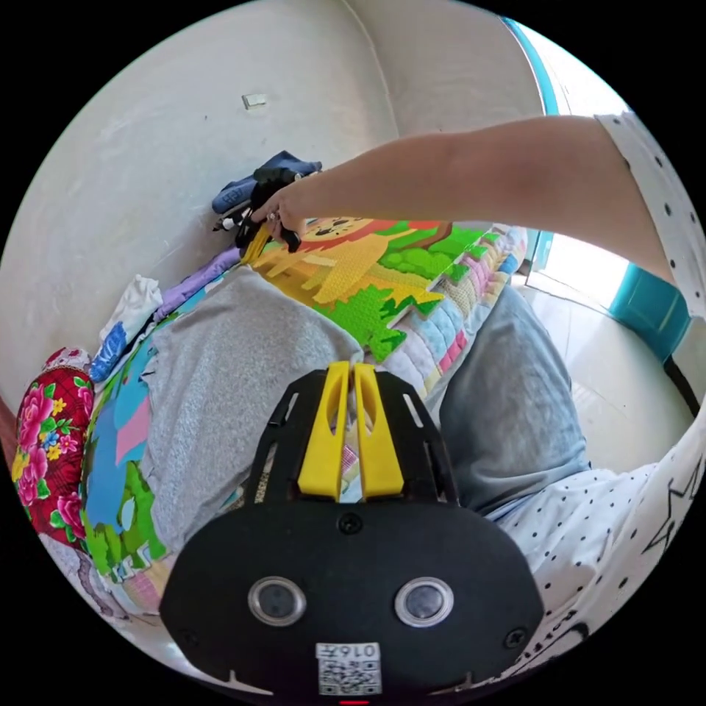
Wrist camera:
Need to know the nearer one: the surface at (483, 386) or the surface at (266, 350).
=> the surface at (266, 350)
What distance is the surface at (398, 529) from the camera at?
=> 1.7 in
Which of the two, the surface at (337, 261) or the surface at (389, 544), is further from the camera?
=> the surface at (337, 261)
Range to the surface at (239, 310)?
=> 12.9 in
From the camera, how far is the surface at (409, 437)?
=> 3.0 in
